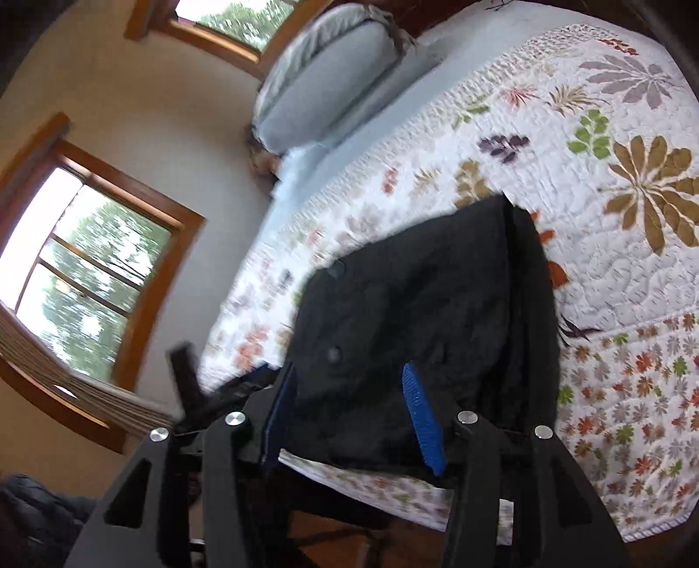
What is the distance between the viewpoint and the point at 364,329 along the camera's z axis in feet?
0.763

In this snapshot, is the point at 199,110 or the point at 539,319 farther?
the point at 199,110

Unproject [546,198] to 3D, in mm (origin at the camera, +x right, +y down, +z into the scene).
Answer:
(198, -99, 202)

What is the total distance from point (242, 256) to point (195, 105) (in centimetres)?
166.3

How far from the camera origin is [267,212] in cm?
214.1

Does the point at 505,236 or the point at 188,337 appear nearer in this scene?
the point at 505,236

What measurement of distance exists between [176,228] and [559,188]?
2097 millimetres

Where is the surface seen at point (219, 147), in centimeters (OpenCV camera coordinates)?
(-114.2, -131.9, 190.9)

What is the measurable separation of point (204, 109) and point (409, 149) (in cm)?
247.5

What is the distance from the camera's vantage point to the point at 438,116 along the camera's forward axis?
1.553 feet

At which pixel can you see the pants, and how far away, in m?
(419, 306), 0.204 m

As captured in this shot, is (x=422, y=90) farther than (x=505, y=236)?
Yes

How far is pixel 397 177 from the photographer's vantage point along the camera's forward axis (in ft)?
1.671

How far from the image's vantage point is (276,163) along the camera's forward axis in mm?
1957

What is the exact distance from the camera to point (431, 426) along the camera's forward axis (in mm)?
74

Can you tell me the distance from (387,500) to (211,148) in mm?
2538

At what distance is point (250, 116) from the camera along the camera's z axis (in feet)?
6.226

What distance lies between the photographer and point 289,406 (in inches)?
3.72
